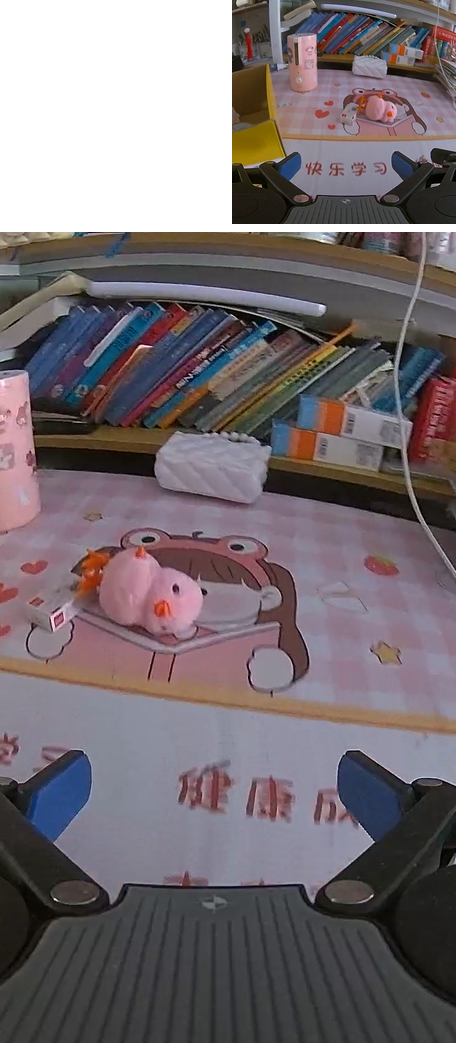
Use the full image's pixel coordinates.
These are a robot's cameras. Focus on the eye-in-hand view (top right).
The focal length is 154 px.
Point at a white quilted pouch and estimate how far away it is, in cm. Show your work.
Pixel: (370, 69)
Edges: (352, 63), (387, 68)
Span in the image = √((387 − 352)² + (68 − 63)²) = 35 px
Physical span ≈ 12.3 cm
Depth = focal length × physical span ÷ span in the image = 154 × 12.3 ÷ 35 = 54.1 cm
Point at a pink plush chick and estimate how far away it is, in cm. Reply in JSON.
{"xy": [379, 109], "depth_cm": 32.1}
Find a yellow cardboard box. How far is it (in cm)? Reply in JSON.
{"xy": [233, 159], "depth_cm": 14.7}
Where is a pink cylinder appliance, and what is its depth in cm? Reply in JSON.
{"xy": [302, 69], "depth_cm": 38.8}
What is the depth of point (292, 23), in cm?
50.4
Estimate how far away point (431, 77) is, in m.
0.61
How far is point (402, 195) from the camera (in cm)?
6.1
